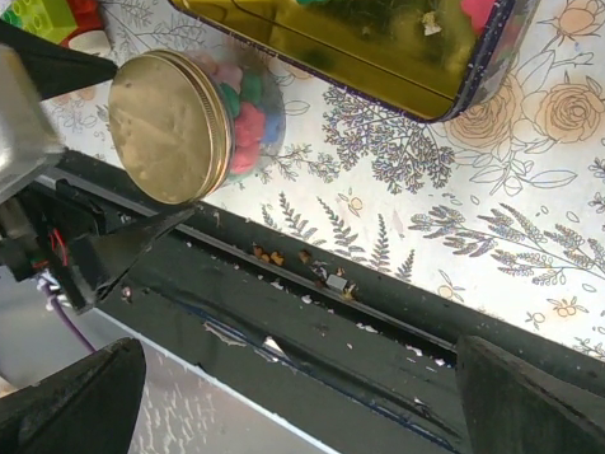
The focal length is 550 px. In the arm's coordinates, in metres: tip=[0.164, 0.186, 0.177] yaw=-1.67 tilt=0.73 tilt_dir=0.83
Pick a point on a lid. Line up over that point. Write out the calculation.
Lid: at (170, 126)
Spot straight below the gripper: (504, 190)
Gap right in the picture ≈ -0.160 m
Gap up in the picture ≈ 0.026 m
Picture right, in the arm's axes = (cos(yaw), sin(yaw)) = (cos(-1.67), sin(-1.67)) = (-0.099, -0.995)
Picture up, in the arm's axes = (-sin(yaw), cos(yaw)) = (0.995, -0.099)
Move = gap right * picture right + gap up * picture up = -0.160 * (-0.099, -0.995) + 0.026 * (0.995, -0.099) = (0.042, 0.157) m
Goal = tip + move = (0.164, 0.186) + (0.042, 0.157) = (0.206, 0.343) m
Length of the move = sqrt(0.042^2 + 0.157^2) = 0.163 m
Already lined up (within 0.02 m)? 0.163 >= 0.02, so no
